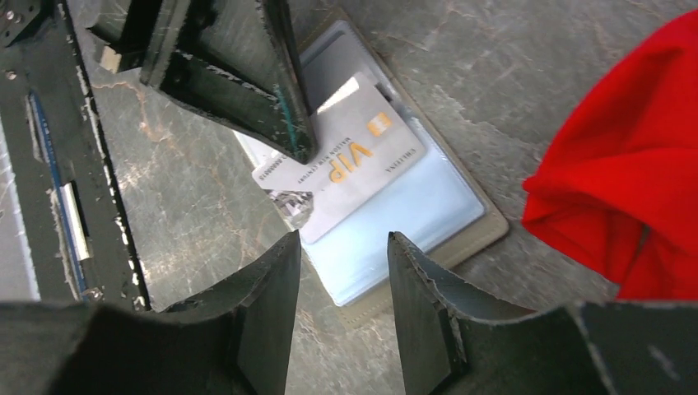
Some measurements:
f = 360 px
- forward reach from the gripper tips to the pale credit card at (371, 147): 0.058 metres
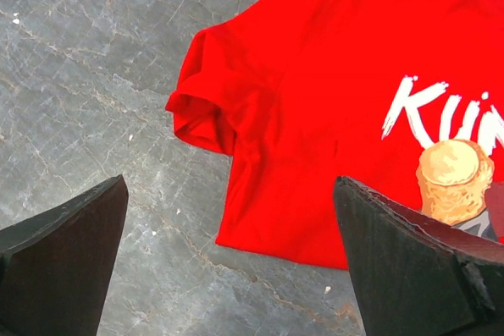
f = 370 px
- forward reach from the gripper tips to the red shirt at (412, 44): 0.177 metres
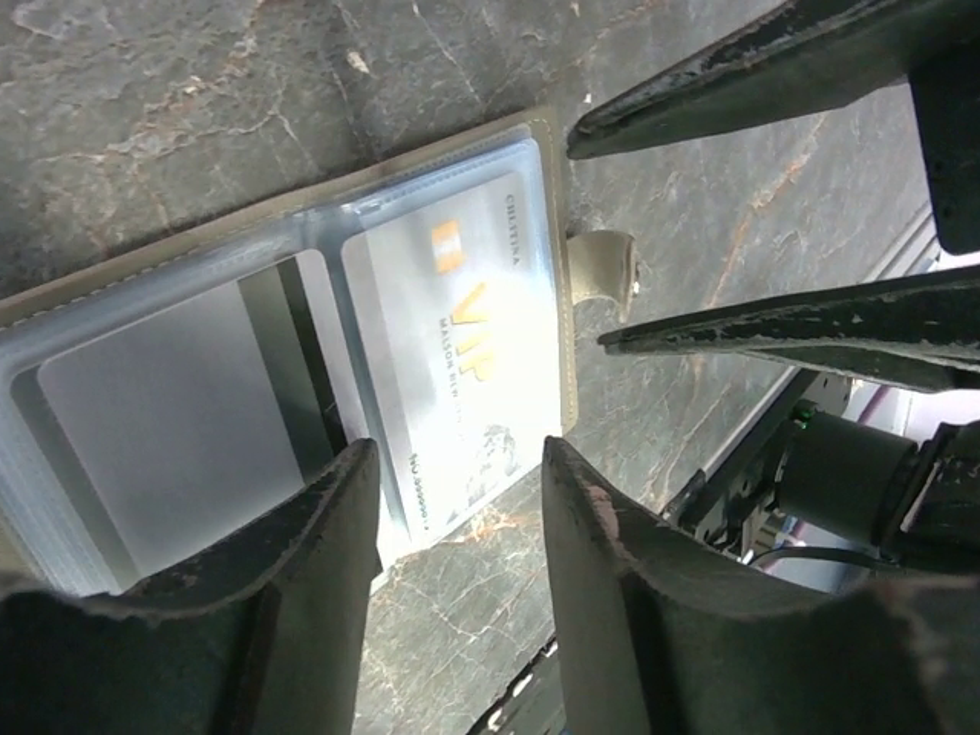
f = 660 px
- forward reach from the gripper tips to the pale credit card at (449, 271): 0.035 metres
